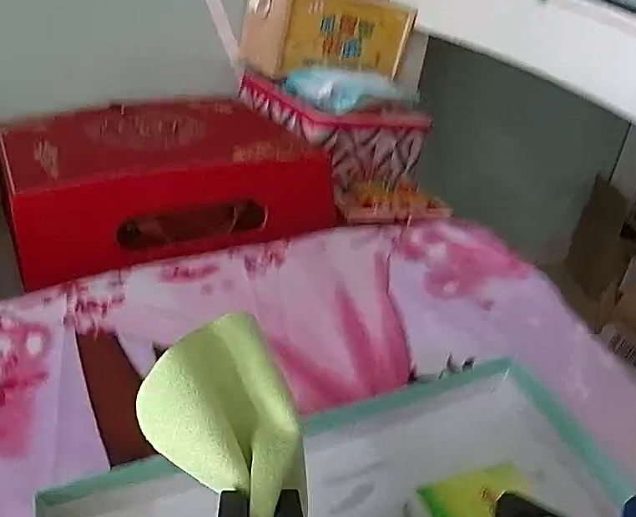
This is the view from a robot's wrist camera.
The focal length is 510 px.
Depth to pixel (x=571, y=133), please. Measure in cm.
130.9 centimeters
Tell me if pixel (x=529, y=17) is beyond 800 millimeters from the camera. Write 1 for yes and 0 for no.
0
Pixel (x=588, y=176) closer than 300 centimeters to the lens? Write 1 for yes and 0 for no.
1
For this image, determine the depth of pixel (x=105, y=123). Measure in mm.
546 millimeters
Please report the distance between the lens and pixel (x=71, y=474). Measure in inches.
8.7 inches
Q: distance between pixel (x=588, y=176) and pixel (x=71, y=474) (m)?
1.663 meters
